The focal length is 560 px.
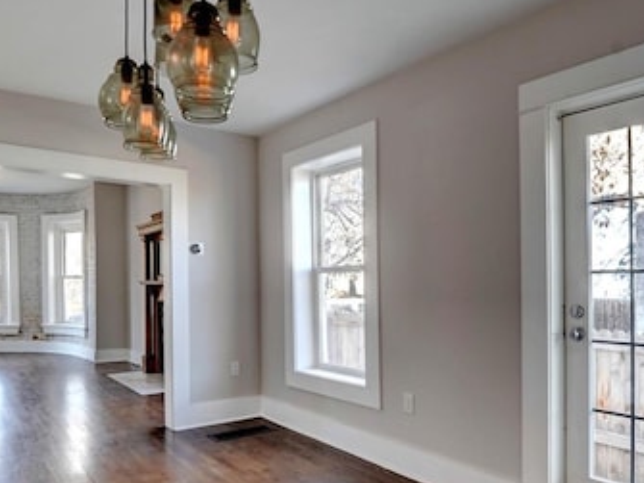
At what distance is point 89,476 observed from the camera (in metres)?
3.19

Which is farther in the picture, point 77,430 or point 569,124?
point 77,430

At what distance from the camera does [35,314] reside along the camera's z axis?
8945 mm

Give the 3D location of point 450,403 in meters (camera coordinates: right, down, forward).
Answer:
(0.70, 0.90, 3.06)

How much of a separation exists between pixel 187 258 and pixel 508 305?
103 inches

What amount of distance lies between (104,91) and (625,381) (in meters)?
2.42

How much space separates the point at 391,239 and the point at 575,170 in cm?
117

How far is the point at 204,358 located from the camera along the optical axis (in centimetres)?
447

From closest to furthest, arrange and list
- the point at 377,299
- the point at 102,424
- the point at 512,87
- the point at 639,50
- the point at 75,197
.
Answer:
the point at 639,50 < the point at 512,87 < the point at 377,299 < the point at 102,424 < the point at 75,197

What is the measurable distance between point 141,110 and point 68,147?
7.46 ft

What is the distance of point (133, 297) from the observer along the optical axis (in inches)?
313

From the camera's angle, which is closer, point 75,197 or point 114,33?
point 114,33

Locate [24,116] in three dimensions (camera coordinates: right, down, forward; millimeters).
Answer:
(-2010, -830, 3761)

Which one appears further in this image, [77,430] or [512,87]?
[77,430]

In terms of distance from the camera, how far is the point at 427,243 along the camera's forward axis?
3241 millimetres

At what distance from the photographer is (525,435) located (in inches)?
104

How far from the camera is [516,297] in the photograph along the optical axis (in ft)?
8.99

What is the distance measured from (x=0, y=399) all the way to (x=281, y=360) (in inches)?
118

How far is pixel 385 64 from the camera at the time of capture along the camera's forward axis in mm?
3381

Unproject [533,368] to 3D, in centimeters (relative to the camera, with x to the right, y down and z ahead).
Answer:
(99, 60, 264)

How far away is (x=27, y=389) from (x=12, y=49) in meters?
4.06

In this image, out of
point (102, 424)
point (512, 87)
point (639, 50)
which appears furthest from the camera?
point (102, 424)

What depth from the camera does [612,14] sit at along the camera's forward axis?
2481 mm
